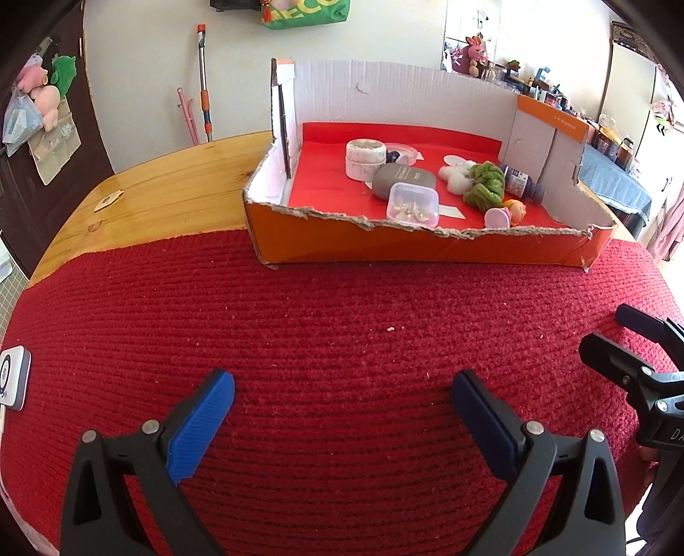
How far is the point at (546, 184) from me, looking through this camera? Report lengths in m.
~0.198 m

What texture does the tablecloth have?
It has a ribbed, bumpy texture running in rows.

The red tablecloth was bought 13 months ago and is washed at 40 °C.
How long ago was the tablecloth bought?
13 months ago

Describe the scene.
A wooden table is partly covered by a red cloth, with an open cardboard box holding small items near its far side. Black gripper fingers reach in from the bottom, and another black device is at the right. Behind the table are a pale wall, a dark door with things hanging on it, and a cluttered area.

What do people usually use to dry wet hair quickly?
A hair dryer

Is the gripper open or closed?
Open

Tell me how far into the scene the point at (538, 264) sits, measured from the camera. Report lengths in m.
~0.155 m

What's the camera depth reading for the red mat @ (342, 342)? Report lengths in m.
~0.121 m

